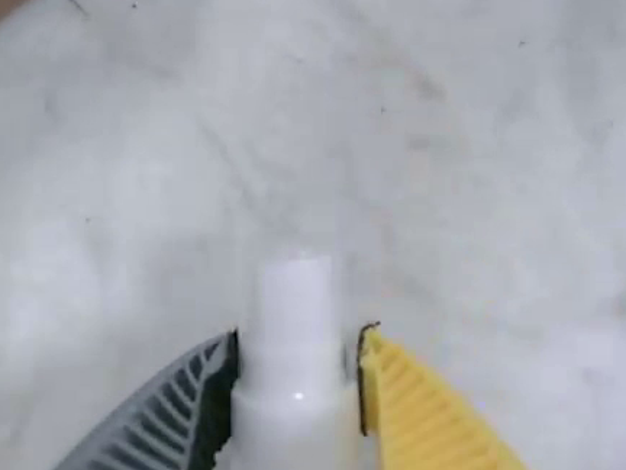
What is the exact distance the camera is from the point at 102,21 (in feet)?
0.496

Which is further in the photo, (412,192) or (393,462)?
(412,192)

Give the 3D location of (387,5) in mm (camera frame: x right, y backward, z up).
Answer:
(17, -148, 51)

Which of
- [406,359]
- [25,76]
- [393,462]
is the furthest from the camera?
[25,76]

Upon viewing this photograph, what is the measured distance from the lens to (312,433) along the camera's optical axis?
0.376 ft

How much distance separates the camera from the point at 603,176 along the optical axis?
0.150 m

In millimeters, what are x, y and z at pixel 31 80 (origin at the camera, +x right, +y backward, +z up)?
(-64, -151, 35)

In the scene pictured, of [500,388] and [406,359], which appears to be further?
[500,388]

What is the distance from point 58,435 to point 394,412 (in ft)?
0.282

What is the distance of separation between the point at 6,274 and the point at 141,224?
0.107ft

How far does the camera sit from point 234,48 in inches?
5.92

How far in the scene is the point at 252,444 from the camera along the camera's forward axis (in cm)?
11.6

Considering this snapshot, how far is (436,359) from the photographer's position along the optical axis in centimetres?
15.3

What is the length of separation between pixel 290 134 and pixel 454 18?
0.045 m

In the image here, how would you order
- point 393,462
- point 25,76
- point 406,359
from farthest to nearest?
point 25,76 > point 406,359 > point 393,462

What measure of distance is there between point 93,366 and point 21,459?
0.028 meters

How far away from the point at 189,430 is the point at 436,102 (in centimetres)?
9.1

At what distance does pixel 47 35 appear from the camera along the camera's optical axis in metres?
0.151

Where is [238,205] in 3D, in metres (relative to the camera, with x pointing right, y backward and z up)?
(-0.017, -0.151, 0.007)

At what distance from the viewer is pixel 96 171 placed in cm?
15.1

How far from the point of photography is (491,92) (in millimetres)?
149

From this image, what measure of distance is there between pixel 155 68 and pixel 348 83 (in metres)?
0.044
